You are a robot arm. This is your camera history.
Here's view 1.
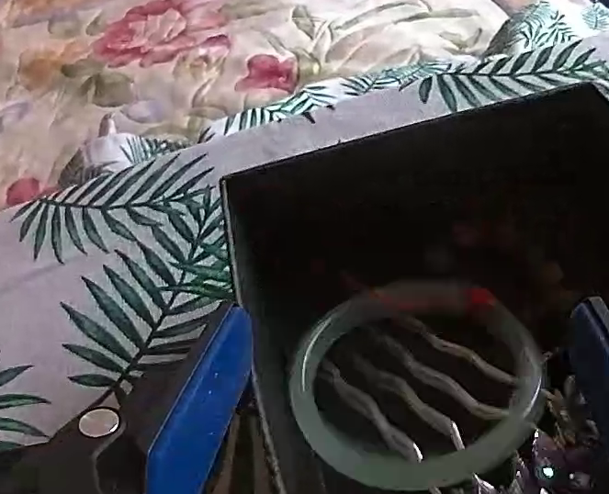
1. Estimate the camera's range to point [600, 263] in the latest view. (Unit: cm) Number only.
16.9
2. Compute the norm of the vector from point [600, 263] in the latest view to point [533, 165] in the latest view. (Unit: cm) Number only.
4.1
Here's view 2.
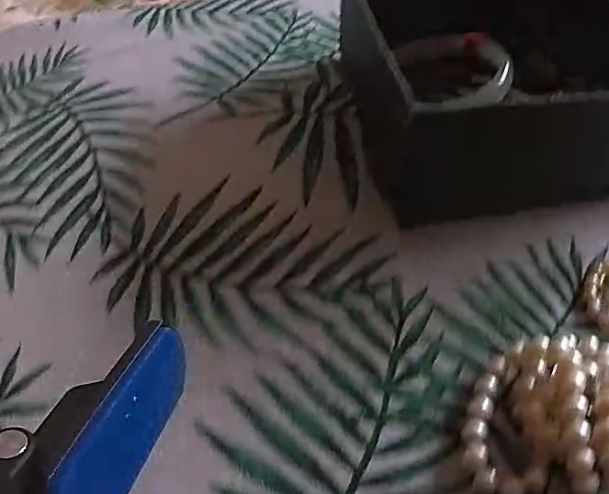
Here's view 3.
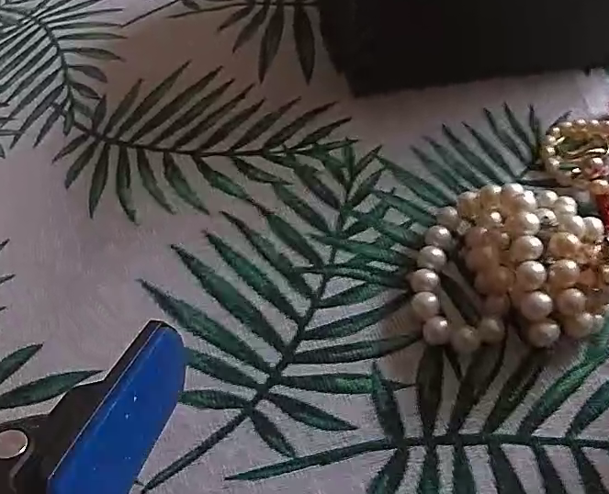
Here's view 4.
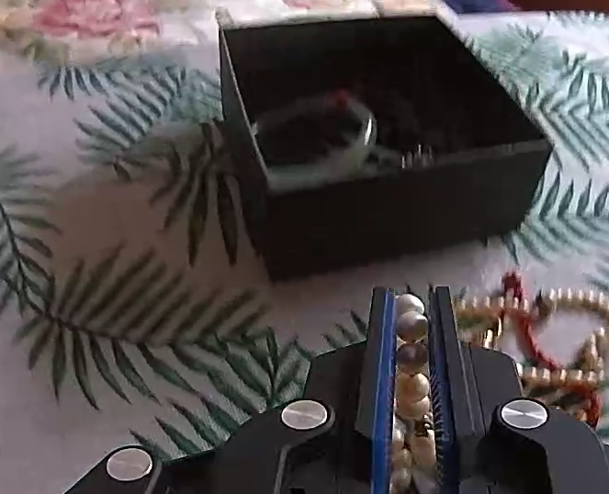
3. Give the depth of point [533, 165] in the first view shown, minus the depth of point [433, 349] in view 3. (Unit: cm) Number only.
3.2
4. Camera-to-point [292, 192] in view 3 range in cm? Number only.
18.0
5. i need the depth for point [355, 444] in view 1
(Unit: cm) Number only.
15.3
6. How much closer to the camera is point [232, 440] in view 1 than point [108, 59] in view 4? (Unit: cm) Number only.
17.7
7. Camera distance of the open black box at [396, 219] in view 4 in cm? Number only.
23.0
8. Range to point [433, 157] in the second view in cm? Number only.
18.1
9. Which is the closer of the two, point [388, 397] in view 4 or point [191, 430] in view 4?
point [388, 397] in view 4
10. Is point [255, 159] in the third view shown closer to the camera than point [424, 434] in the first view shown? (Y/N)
N
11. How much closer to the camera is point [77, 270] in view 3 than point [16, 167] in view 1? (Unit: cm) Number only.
57.2
